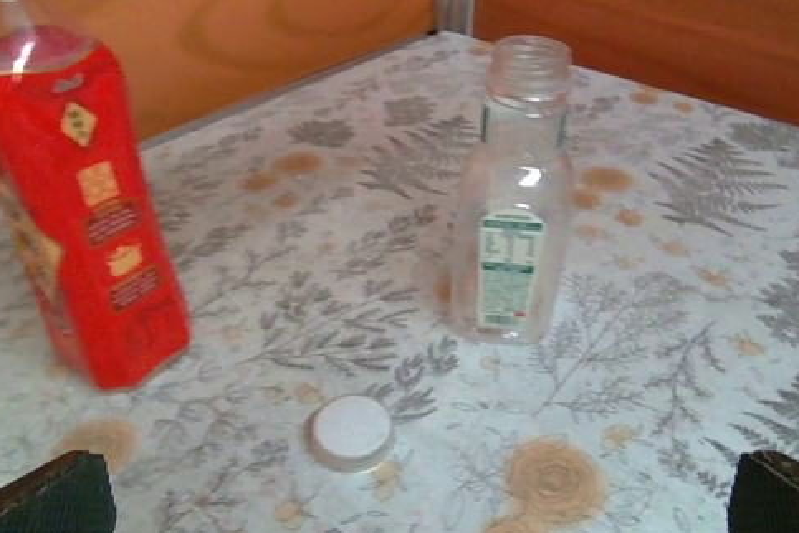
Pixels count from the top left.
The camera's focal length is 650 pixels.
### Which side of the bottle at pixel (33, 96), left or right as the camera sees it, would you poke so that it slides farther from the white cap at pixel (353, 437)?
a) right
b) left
a

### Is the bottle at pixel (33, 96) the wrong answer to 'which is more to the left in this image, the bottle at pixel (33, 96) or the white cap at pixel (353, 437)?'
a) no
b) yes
a

